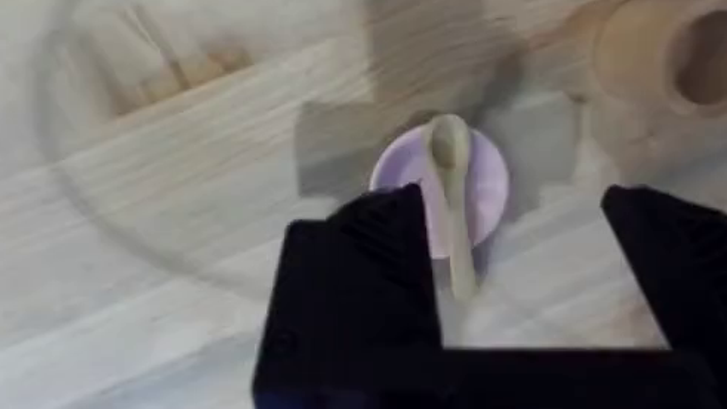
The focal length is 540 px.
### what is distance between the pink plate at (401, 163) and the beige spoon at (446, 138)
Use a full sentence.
A straight line from the pink plate at (401, 163) to the beige spoon at (446, 138) would be 28 mm long.

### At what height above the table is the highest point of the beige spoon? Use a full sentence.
The top of the beige spoon is 19 mm above the table.

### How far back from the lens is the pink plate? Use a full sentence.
From the lens, the pink plate is about 292 mm away.

